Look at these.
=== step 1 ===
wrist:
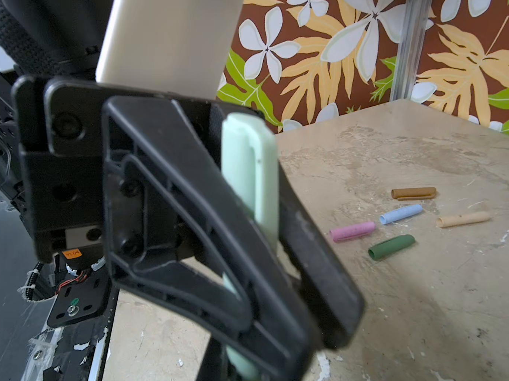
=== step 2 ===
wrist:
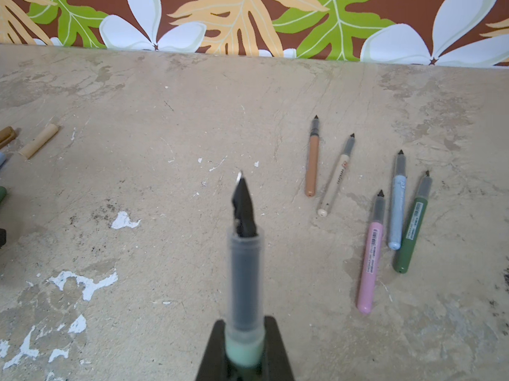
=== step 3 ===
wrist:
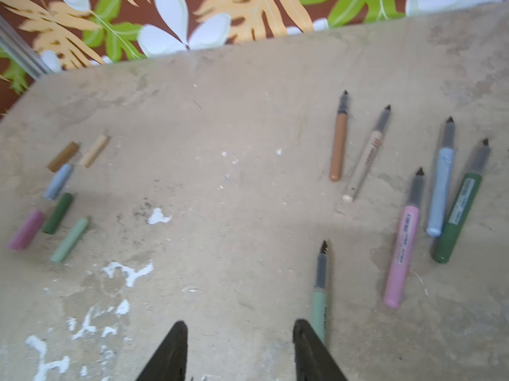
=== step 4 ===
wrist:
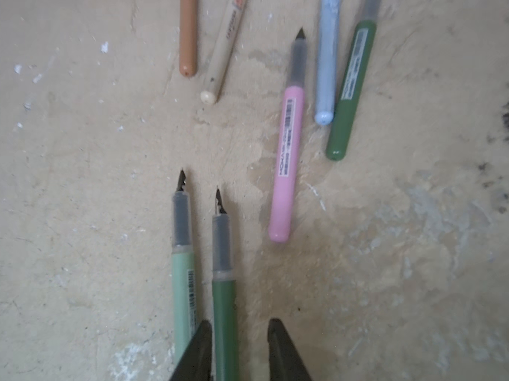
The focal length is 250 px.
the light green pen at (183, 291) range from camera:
118mm
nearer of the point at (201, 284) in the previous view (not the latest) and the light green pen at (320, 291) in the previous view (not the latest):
The light green pen at (320, 291) in the previous view (not the latest)
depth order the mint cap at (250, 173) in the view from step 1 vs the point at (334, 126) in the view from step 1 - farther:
The point at (334, 126) in the view from step 1
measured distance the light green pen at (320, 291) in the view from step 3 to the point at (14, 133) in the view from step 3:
674mm
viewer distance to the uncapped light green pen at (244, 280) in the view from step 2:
66mm
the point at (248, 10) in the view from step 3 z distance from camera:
435mm
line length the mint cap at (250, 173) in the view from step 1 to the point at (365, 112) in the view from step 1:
689mm
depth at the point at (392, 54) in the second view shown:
440mm
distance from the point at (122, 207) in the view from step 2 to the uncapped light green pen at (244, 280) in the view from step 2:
254mm
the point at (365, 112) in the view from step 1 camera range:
664mm
